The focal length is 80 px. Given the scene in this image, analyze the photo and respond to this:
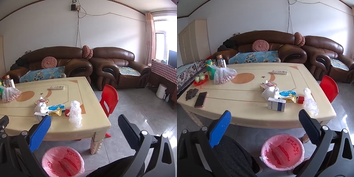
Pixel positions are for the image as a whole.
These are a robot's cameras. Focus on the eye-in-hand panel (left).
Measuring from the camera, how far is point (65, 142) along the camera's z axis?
0.713 meters

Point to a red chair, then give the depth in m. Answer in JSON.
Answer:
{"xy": [109, 99], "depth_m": 0.753}

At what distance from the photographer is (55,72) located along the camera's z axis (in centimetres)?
142.8

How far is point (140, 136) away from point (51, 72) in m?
1.554

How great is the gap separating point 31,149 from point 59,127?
36.3cm

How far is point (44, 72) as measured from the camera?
4.571ft

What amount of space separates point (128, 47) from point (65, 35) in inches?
76.71

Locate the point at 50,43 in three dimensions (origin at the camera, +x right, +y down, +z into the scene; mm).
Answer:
(-998, -1221, 1825)

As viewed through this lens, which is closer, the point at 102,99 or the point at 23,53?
the point at 102,99

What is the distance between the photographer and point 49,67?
5.348ft

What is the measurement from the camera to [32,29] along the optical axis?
4.932 feet

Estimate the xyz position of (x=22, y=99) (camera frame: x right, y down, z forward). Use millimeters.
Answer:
(-591, 88, 571)

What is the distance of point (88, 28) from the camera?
1.860 m

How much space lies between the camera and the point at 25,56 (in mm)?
1597

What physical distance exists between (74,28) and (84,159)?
8.450 ft

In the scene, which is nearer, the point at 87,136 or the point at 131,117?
the point at 87,136

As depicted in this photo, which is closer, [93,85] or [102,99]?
[102,99]

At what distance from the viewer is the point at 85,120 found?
433mm
